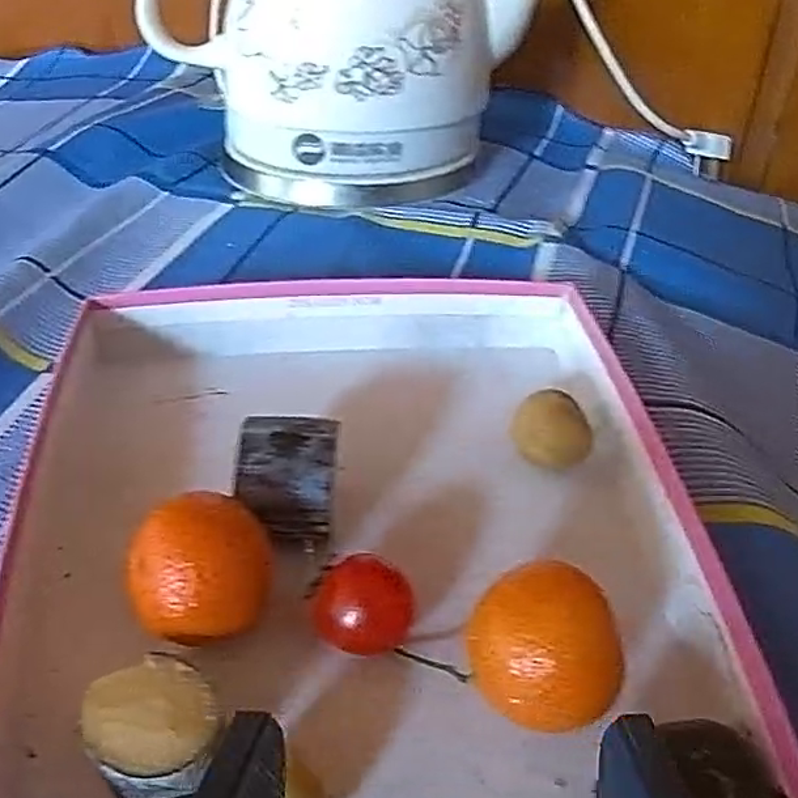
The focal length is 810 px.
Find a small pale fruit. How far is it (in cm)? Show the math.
Location: (552, 427)
Endpoints: (522, 402), (581, 462)
Size in the image = √((581 - 522)² + (462 - 402)²) = 84 px
Actual size ≈ 2.7 cm
Distance from the camera = focal length · actual size / size in the image = 810 · 2.7 / 84 = 26.0 cm
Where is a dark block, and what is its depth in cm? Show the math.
Location: (287, 458)
Endpoints: (279, 545), (289, 416)
Size in the image = √((289 - 279)² + (545 - 416)²) = 129 px
Actual size ≈ 3.6 cm
Distance from the camera = focal length · actual size / size in the image = 810 · 3.6 / 129 = 22.6 cm
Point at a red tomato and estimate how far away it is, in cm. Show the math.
Location: (364, 603)
Endpoints: (320, 578), (409, 637)
Size in the image = √((409 - 320)² + (637 - 578)²) = 107 px
Actual size ≈ 2.7 cm
Distance from the camera = focal length · actual size / size in the image = 810 · 2.7 / 107 = 20.4 cm
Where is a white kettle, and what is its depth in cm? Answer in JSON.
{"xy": [352, 28], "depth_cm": 33.4}
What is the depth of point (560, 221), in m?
0.401
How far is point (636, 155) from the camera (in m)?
0.507
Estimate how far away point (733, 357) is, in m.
0.339
